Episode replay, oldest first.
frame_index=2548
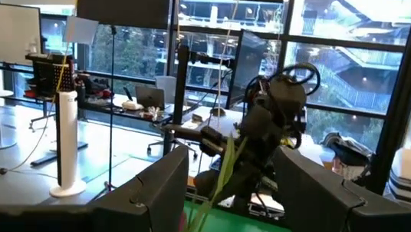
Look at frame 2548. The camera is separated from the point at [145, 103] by 250 cm.
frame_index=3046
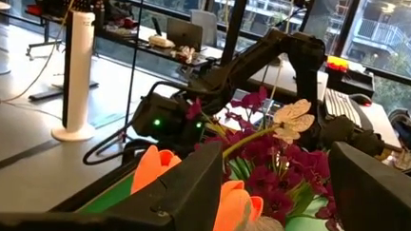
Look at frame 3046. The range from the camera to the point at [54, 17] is 237 cm.
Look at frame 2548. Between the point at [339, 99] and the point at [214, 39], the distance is 187 cm.
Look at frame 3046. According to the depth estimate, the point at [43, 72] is 336 cm from the camera.
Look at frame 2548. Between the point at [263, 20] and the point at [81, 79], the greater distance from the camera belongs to the point at [263, 20].
